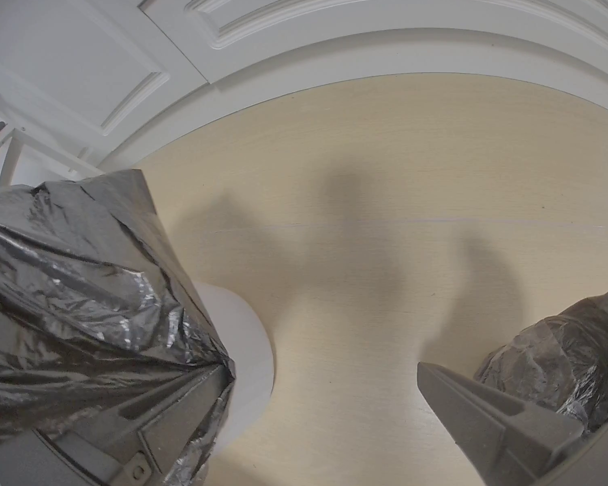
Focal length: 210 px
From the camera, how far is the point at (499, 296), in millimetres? The camera is 145 mm from the point at (499, 296).
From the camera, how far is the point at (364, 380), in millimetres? The camera is 169 mm from the point at (364, 380).
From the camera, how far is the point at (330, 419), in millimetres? The camera is 167 mm from the point at (330, 419).
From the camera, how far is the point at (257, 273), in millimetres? The camera is 250 mm from the point at (257, 273).
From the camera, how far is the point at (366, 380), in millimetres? The camera is 169 mm from the point at (366, 380).
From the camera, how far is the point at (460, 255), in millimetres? The camera is 172 mm from the point at (460, 255).
